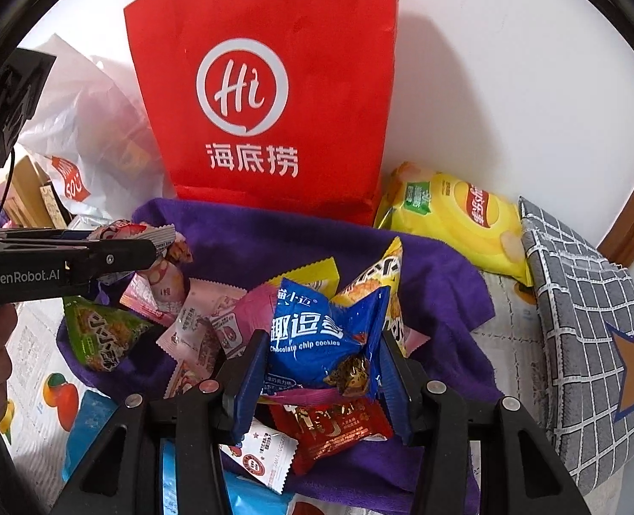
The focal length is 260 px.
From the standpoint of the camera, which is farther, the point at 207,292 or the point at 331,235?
the point at 331,235

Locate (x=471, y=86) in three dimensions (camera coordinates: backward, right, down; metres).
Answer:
(-0.206, 0.166, -0.191)

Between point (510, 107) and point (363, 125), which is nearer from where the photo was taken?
point (363, 125)

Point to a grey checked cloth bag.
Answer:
[591,329]

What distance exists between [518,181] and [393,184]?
0.617 ft

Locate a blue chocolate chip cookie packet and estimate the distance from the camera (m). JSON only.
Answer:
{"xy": [318, 338], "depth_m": 0.101}

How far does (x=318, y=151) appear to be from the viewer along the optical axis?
0.19 meters

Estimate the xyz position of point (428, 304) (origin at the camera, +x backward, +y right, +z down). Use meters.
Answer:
(-0.181, 0.083, 0.034)

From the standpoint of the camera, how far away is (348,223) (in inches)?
9.10

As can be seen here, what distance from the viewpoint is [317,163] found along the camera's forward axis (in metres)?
0.20

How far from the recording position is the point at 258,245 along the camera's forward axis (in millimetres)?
255

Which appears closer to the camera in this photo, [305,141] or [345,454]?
[345,454]

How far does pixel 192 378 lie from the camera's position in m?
0.16

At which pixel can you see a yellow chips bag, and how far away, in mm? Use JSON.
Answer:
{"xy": [454, 218], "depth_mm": 229}

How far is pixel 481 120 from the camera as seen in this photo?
0.754ft

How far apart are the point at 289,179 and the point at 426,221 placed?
0.13m

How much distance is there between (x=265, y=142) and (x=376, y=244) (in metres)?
0.13

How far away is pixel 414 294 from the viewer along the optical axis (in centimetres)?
19.5

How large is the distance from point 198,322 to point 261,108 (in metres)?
0.17

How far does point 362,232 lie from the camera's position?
0.747 ft
